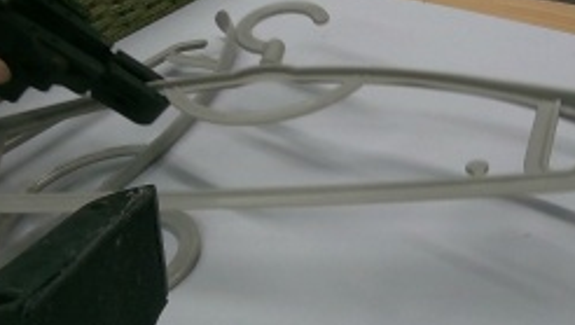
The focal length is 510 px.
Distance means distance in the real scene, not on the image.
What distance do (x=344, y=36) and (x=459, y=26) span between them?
0.10m

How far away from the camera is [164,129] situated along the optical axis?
0.38 m

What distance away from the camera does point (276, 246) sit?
0.910ft

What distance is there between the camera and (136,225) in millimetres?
80

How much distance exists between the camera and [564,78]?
34.6 cm

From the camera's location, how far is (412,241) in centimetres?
26.2

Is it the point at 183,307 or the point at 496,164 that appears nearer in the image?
the point at 183,307

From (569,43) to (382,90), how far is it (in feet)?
0.51

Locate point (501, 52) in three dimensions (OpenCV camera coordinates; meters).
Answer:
(0.168, -0.087, 0.384)

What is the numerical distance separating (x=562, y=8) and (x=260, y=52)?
0.931 feet

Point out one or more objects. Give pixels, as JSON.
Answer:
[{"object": "gripped hanger", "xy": [440, 87]}]

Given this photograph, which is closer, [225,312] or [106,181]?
[225,312]

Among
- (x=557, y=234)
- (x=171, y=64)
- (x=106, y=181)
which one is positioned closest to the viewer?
(x=557, y=234)

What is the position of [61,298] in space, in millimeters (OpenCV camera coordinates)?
(-27, 16, 64)

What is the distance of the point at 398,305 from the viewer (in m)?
0.24

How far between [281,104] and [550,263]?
0.712ft

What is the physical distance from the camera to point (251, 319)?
0.807ft

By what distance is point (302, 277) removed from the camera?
0.26m
